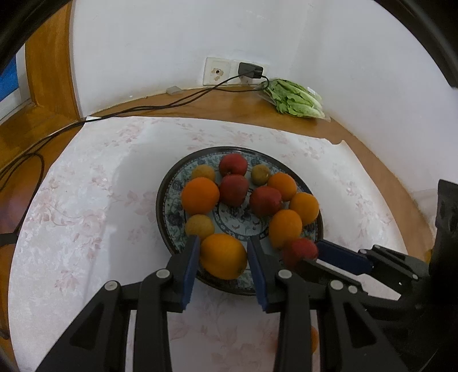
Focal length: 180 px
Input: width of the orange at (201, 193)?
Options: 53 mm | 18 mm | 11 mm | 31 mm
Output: 31 mm
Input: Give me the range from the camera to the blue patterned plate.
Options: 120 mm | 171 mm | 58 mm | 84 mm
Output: 171 mm
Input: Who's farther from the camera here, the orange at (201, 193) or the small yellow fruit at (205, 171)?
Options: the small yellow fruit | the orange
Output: the small yellow fruit
